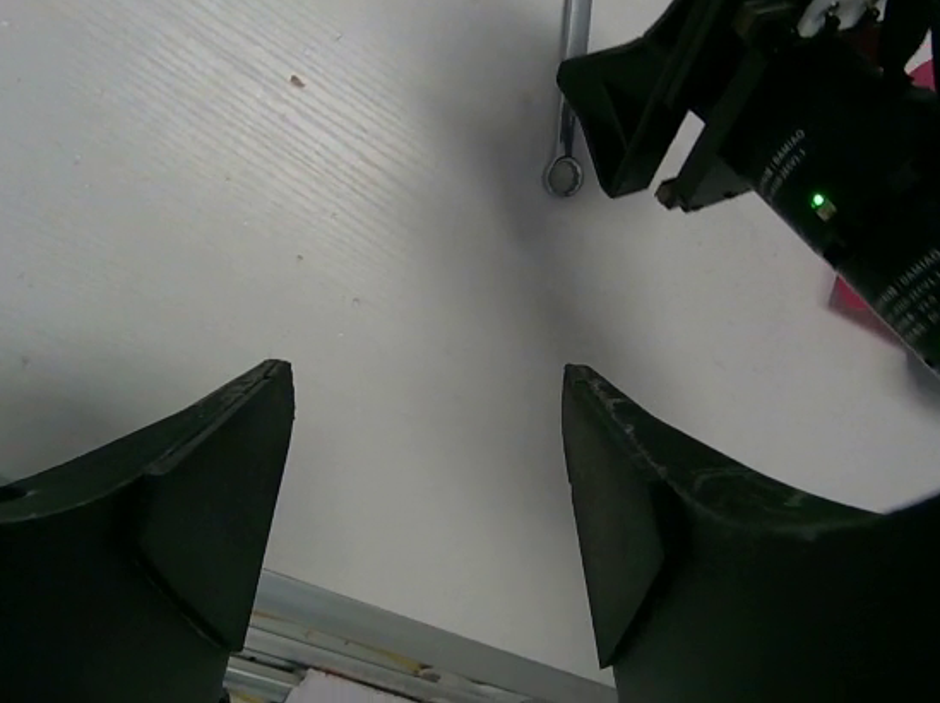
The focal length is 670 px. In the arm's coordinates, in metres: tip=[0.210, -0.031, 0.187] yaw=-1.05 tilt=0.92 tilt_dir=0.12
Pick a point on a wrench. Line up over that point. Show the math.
Wrench: pixel (577, 38)
Where the gripper would land: (267, 316)
Error right in the image ≈ 0.163 m
Error up in the image ≈ 0.144 m
Image right, in the arm's axes = (cos(yaw), sin(yaw)) = (cos(-1.05), sin(-1.05)) = (0.498, -0.867)
Image up, in the arm's axes = (-sin(yaw), cos(yaw)) = (0.867, 0.498)
Move = error right · image right + error up · image up = 0.163 · (0.498, -0.867) + 0.144 · (0.867, 0.498) = (0.206, -0.070) m
New position = tip + move = (0.210, -0.031) + (0.206, -0.070) = (0.416, -0.101) m
Length of the move = √(0.206² + (-0.070)²) = 0.218 m
Lined up to begin with (within 0.02 m)? 0.218 ≥ 0.02, so no
